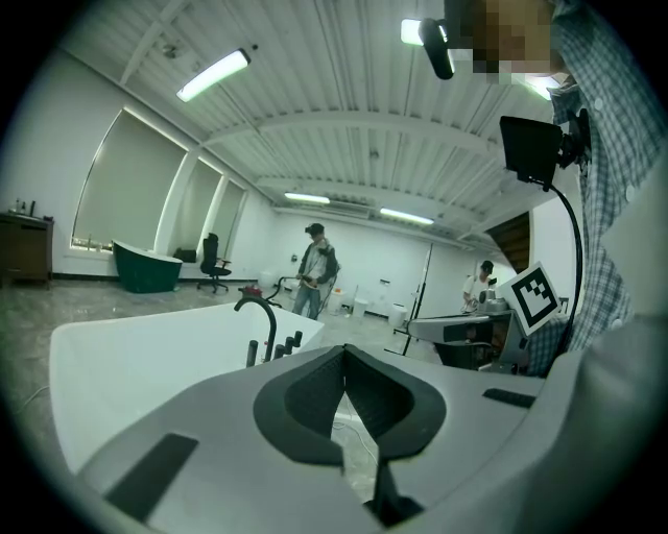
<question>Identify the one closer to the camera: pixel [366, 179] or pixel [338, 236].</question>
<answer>Pixel [366, 179].</answer>
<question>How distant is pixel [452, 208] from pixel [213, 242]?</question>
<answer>16.7 feet.</answer>
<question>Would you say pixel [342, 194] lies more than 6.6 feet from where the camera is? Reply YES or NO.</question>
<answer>YES.</answer>
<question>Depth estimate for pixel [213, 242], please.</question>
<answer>9.5 feet.</answer>
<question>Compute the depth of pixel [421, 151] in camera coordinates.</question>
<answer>5.9 feet.</answer>
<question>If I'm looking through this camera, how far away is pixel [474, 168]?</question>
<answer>5.4 feet.</answer>
